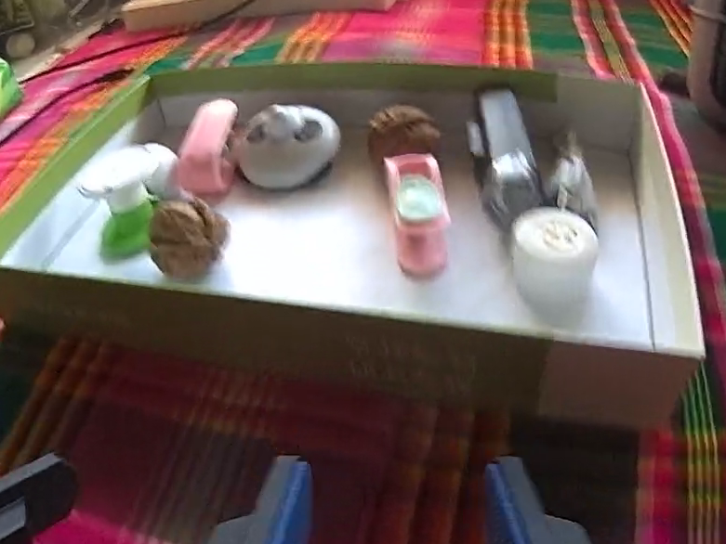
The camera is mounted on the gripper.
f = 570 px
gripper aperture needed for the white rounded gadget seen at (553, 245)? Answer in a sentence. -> It measures about 2.7 centimeters.
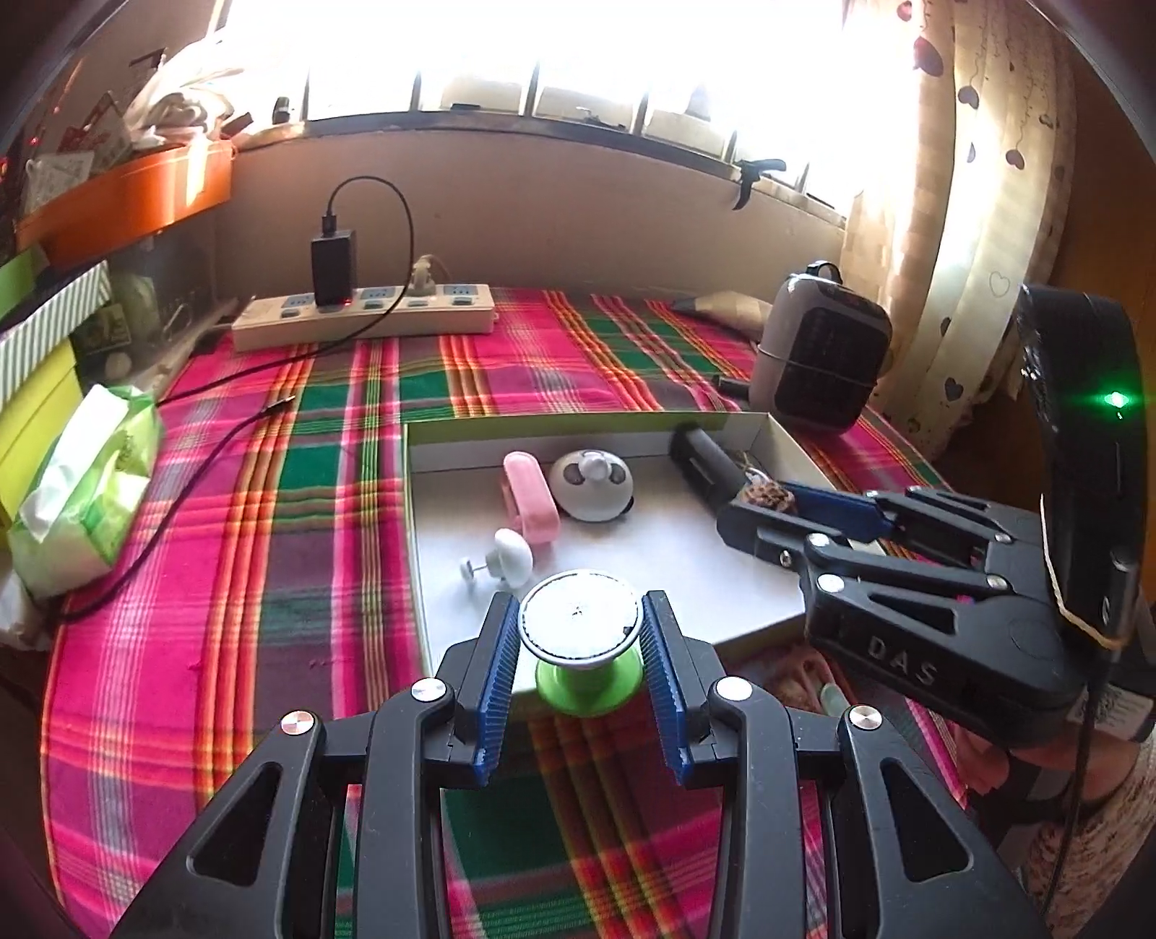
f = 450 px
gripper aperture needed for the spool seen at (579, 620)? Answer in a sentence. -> It measures about 2.9 centimeters.
